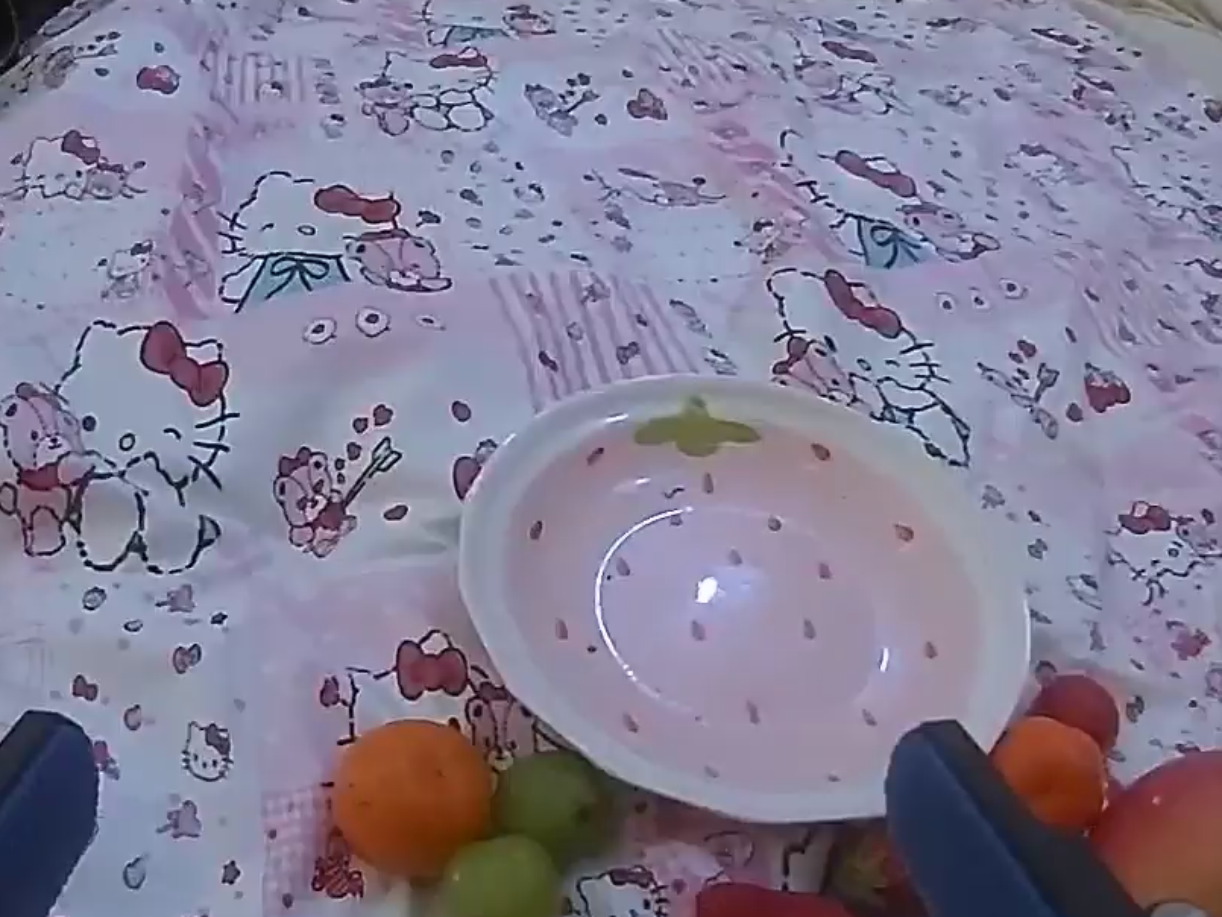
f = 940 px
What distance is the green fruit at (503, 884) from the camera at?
~21.2 cm
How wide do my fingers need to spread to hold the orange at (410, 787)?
~4.2 cm
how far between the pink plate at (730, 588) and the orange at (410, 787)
~14.9 cm
